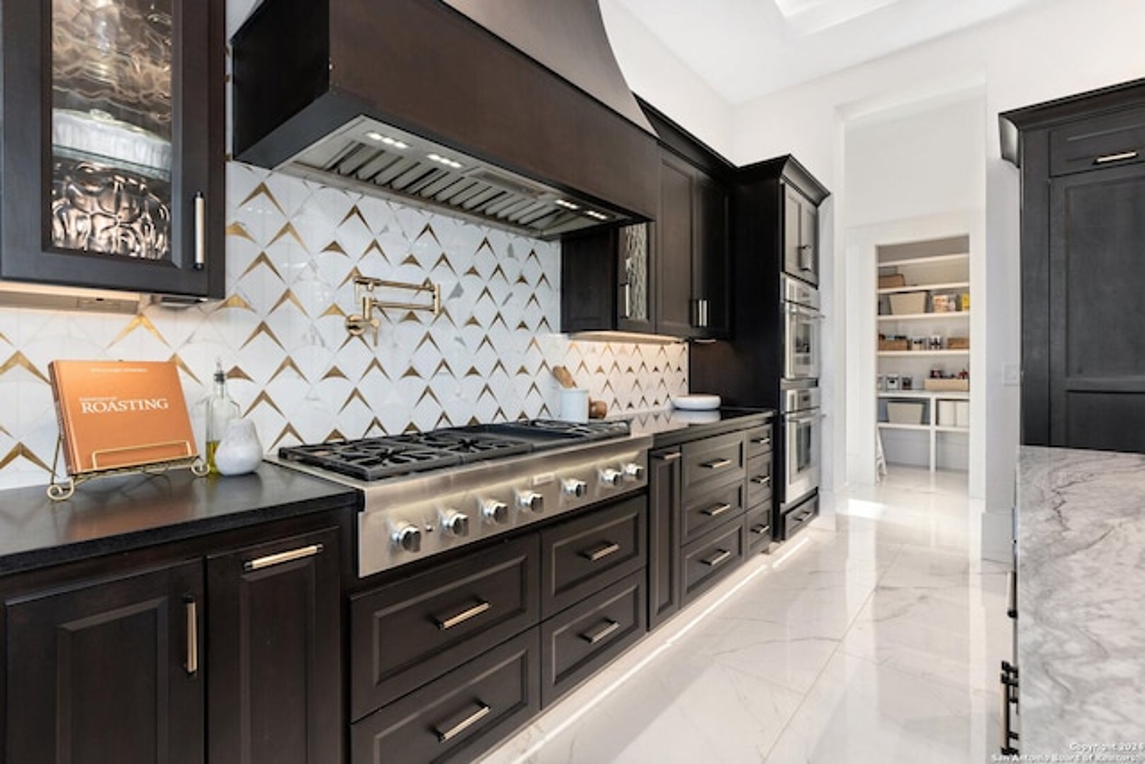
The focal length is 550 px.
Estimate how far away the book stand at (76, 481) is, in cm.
134.8
